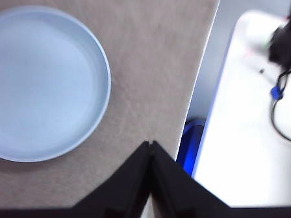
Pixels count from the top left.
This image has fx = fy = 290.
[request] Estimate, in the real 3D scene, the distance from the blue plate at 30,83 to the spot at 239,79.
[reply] 29.2 cm.
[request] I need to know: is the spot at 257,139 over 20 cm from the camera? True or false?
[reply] True.
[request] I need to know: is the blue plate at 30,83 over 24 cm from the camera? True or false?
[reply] True.
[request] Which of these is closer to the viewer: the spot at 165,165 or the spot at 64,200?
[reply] The spot at 165,165.
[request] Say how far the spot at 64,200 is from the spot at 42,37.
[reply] 22.4 cm.
